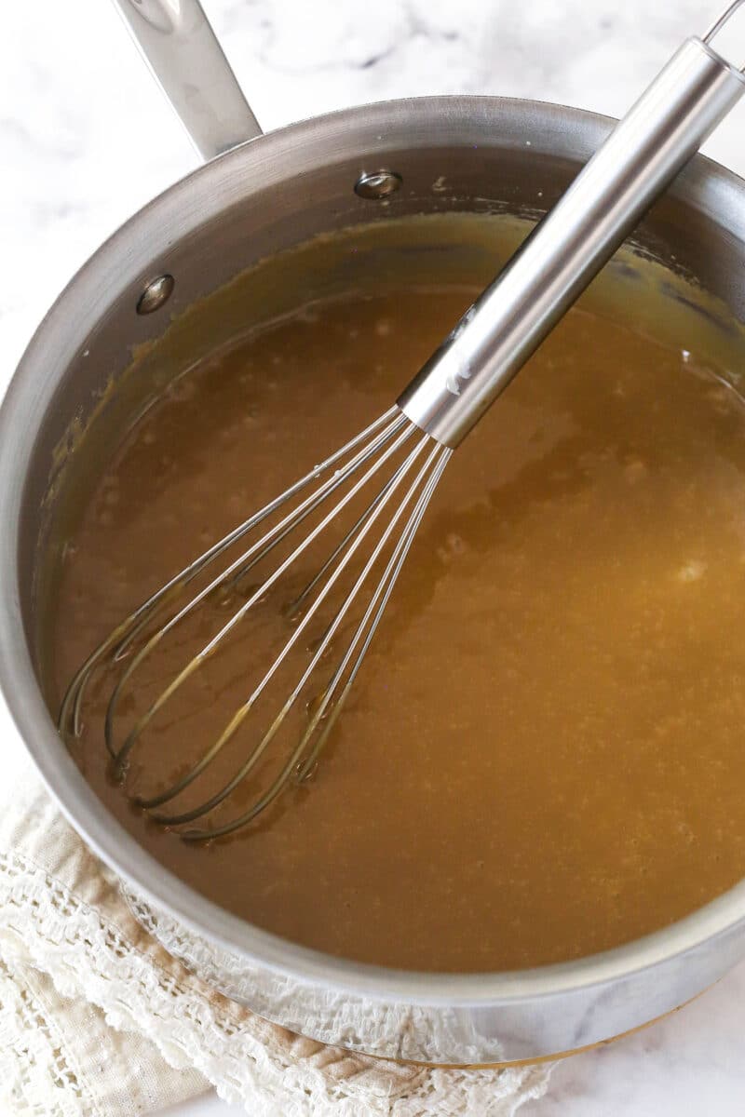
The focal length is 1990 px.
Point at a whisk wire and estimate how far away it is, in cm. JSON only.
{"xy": [329, 693], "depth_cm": 50.2}
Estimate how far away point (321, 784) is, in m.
0.50
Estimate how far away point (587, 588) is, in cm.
52.6
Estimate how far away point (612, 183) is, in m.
0.47
